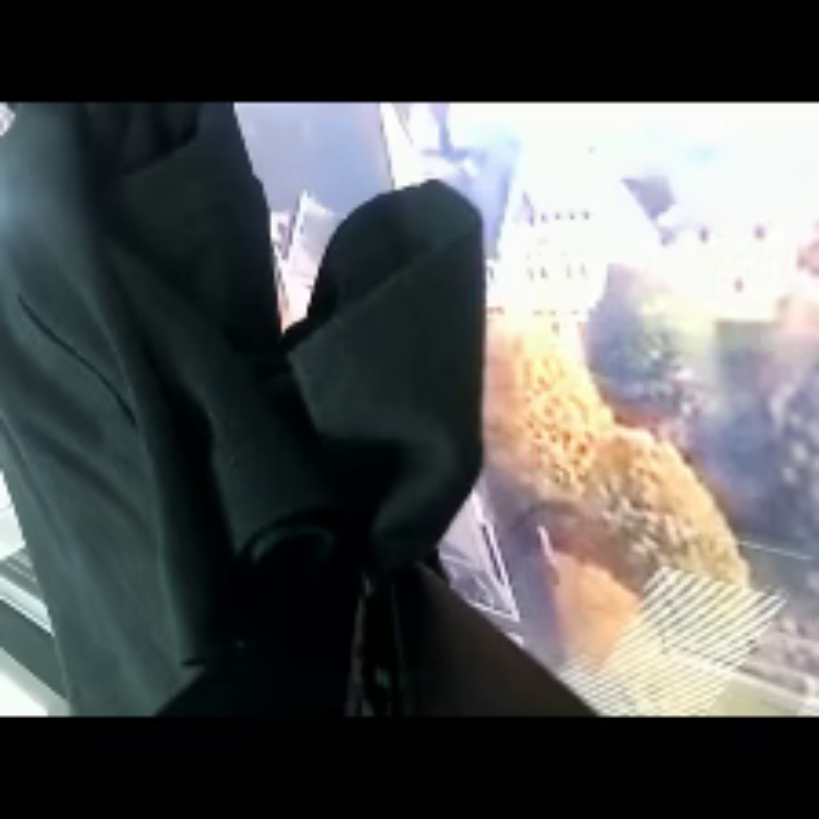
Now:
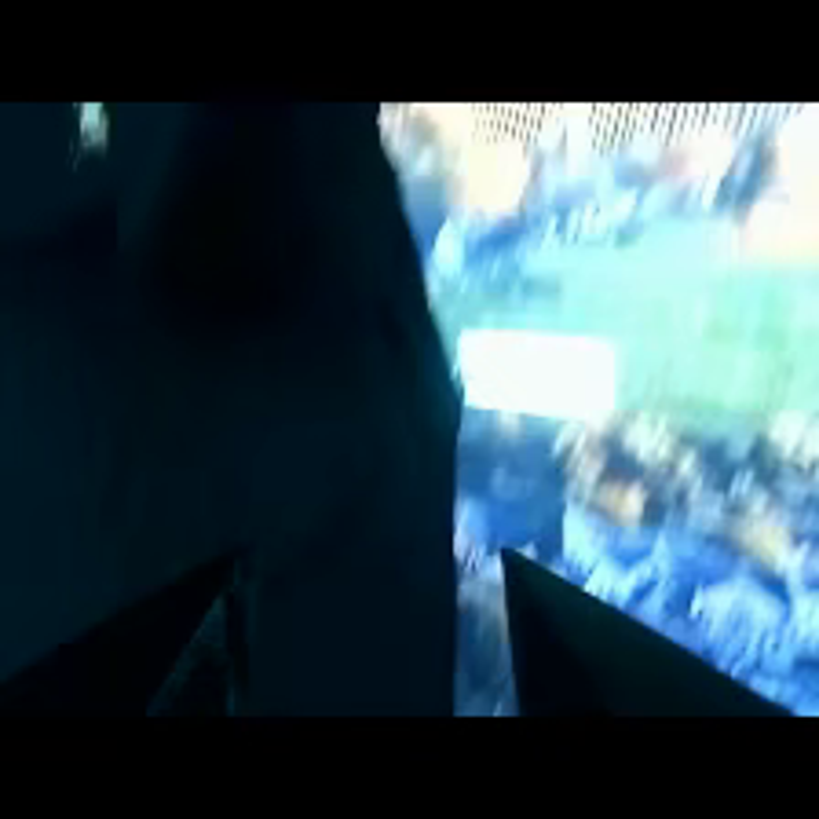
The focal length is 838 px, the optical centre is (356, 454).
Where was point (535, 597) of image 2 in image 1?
on the gripper
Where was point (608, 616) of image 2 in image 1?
on the gripper
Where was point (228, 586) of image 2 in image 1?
on the gripper
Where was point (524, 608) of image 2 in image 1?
on the gripper
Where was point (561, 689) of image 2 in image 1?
on the gripper
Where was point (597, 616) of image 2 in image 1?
on the gripper
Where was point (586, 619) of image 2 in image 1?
on the gripper
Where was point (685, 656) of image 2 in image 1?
on the gripper
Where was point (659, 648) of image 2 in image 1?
on the gripper
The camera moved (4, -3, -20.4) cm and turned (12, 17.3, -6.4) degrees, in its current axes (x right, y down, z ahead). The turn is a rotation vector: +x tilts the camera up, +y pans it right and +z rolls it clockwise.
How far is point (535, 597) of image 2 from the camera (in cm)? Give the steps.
In image 1: it moves with the camera, so can't triangulate
Estimated depth ≈ 14.1 cm
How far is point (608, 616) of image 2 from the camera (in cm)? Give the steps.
In image 1: it moves with the camera, so can't triangulate
Estimated depth ≈ 13.1 cm
